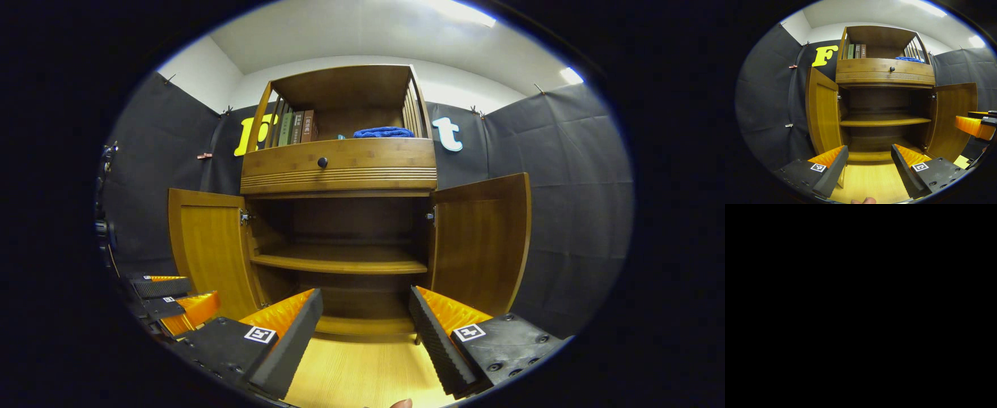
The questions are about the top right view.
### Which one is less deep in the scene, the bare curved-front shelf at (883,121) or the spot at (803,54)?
the bare curved-front shelf at (883,121)

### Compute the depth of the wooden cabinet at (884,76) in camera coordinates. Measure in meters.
0.425 meters

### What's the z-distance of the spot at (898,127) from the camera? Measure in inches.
31.9 inches

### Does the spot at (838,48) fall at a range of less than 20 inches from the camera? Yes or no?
no

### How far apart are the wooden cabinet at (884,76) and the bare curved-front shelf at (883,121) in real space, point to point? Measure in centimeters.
27.3 centimeters

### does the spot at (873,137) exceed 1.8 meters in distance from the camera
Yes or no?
no

